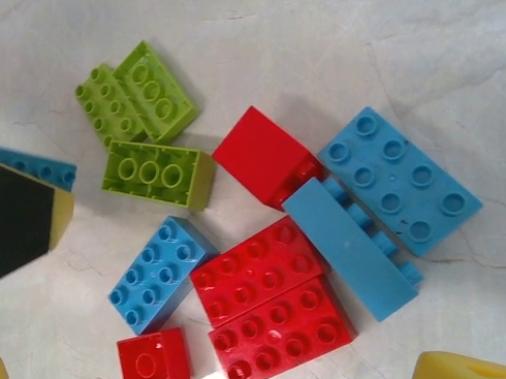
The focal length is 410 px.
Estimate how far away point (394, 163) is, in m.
0.173
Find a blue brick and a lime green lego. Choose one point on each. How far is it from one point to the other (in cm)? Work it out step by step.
Blue brick: at (415, 197), depth ≈ 16.8 cm
Lime green lego: at (162, 174), depth ≈ 22.7 cm
Offset across the image ≈ 11.2 cm
Depth offset = 22.7 − 16.8 = 5.9 cm
Total distance = √(offset across the image² + depth offset²) = √(11.2² + 5.9²) = 12.7 cm
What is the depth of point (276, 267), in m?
0.195
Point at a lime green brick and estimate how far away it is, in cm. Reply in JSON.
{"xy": [164, 109], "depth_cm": 24.9}
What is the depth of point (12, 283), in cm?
30.7
